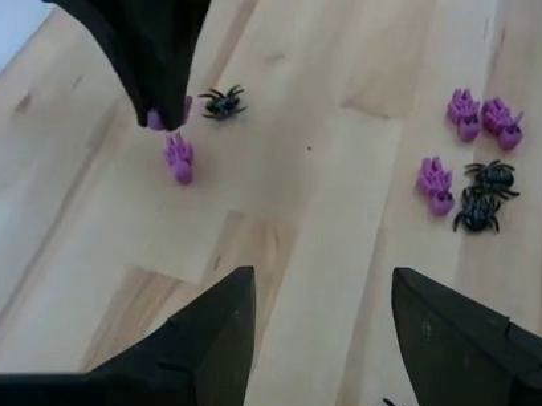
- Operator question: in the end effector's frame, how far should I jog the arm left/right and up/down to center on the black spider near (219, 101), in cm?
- left 5.6 cm and up 2.6 cm
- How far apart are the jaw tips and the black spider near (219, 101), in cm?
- around 21.0 cm
